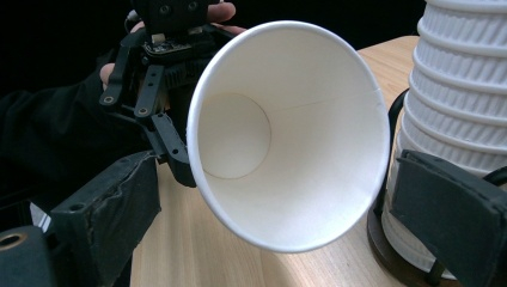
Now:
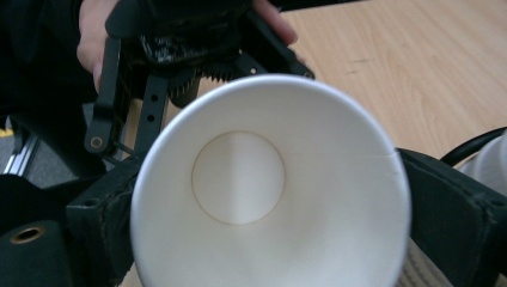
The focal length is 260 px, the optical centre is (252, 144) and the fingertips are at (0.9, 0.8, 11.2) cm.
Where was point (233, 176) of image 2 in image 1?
[228, 138]
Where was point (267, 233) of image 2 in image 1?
[262, 180]
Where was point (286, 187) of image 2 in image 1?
[272, 141]
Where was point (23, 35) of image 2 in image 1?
[59, 114]
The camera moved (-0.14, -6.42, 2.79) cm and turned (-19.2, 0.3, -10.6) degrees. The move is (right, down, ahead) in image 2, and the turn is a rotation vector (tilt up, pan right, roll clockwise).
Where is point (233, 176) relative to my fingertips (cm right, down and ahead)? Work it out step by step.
Match in image 1: (228, 138)
Lens distortion: small
With the camera's turn undone = (228, 138) rotated by (19.2, -0.3, 10.6) degrees = (235, 42)
Shift in y = 42 − 176 = -134 px
Pixels from centre = 42 − 144 = -102 px
Depth = (focal length × move down − pixels from centre × move ahead) / shift = (260 × (-6.42) − (-102) × 2.79) / (-134) = (-1669.2 − (-284.58)) / (-134) = -1384.62 / (-134) = 10.3 cm
Right of the camera = (x − centre x) × depth / focal length = (233 − 252) × 10.3 / 260 = -0.8 cm
Down from the camera = (y − centre y) × depth / focal length = (176 − 144) × 10.3 / 260 = 1.3 cm
Offset = (right, down, depth) − fingertips = (-0.8, 1.3, 10.3) − (0.9, 0.8, 11.2) = (-1.7, 0.5, -0.9) cm
Between the fingers? yes
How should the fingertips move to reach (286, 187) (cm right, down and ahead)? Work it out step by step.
Match in image 1: (272, 141)
Lens distortion: small
With the camera's turn undone = (272, 141) rotated by (19.2, -0.3, 10.6) degrees = (280, 55)
Shift in y = 55 − 187 = -132 px
Pixels from centre = 55 − 144 = -89 px
Depth = (focal length × move down − pixels from centre × move ahead) / shift = (260 × (-6.42) − (-89) × 2.79) / (-132) = (-1669.2 − (-248.31)) / (-132) = -1420.89 / (-132) = 10.8 cm
Right of the camera = (x − centre x) × depth / focal length = (286 − 252) × 10.8 / 260 = 1.4 cm
Down from the camera = (y − centre y) × depth / focal length = (187 − 144) × 10.8 / 260 = 1.8 cm
Offset = (right, down, depth) − fingertips = (1.4, 1.8, 10.8) − (0.9, 0.8, 11.2) = (0.5, 1.0, -0.4) cm
Between the fingers? yes
